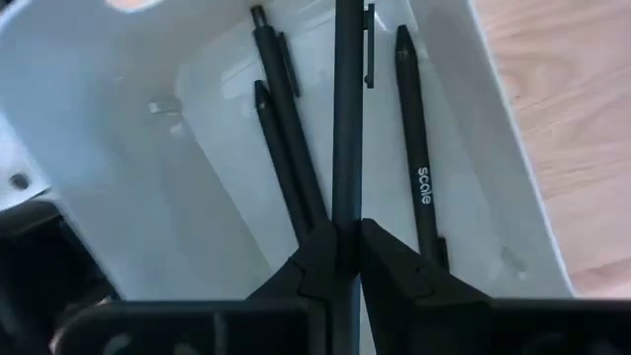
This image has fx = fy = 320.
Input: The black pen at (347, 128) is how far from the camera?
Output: Looks like 10.0 centimeters.
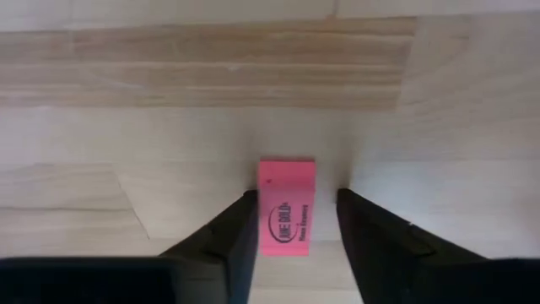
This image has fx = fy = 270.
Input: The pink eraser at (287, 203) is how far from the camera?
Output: Looks like 9.8 centimeters.
